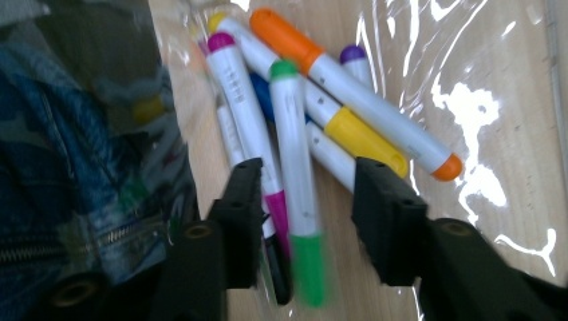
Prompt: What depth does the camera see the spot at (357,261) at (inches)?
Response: 7.3

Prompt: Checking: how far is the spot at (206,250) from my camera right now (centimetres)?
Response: 6.3

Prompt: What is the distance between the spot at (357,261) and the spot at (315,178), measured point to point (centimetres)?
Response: 6.0

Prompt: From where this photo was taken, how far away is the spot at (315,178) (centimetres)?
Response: 18.0

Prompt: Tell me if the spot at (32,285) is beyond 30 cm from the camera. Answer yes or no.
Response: No.

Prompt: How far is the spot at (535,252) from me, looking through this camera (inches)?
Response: 6.9

